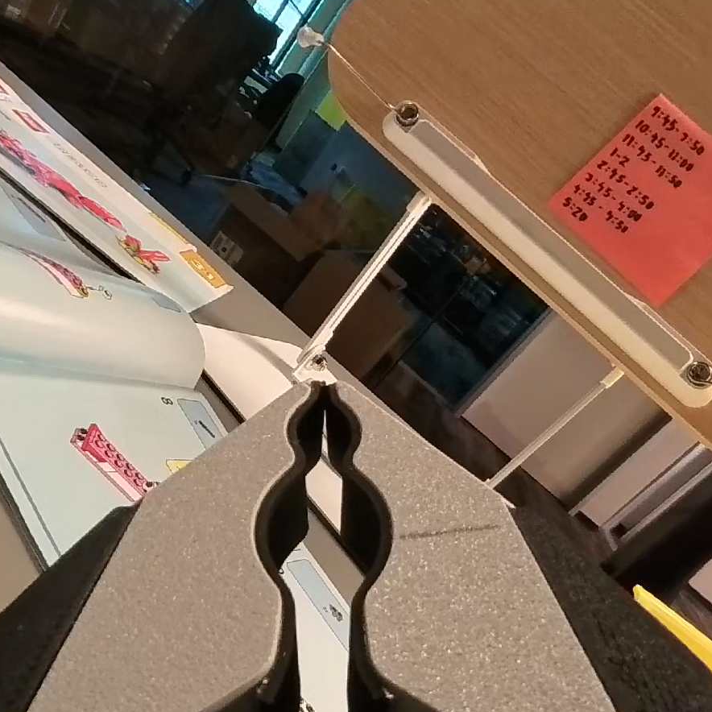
I need to know which is nearer the camera, the surface at (367, 462) or the surface at (654, 299).
Answer:
the surface at (367, 462)
Check: the surface at (129, 23) nearer than 700cm to camera? (yes/no)
Answer:
yes
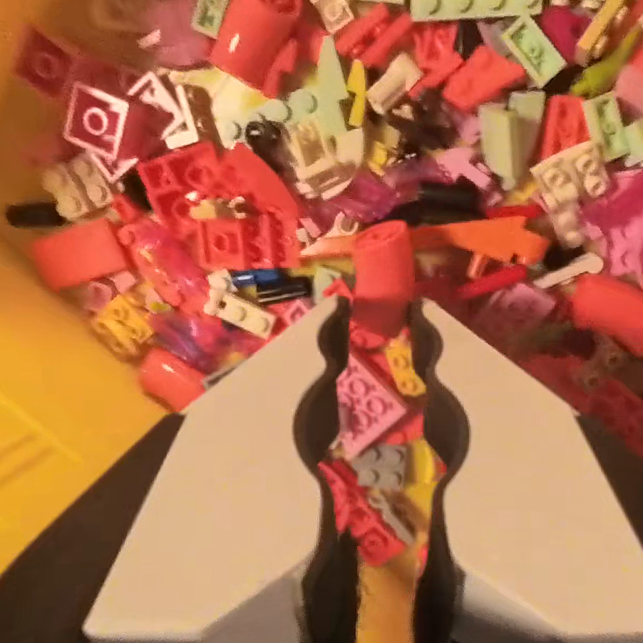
I need to know which is nearer the camera, the surface at (388, 291) or the surface at (497, 560).
Answer:
the surface at (497, 560)
Check: the coral rounded brick located at (382, 266) nearer than 10cm to camera? (yes/no)
Answer:
no
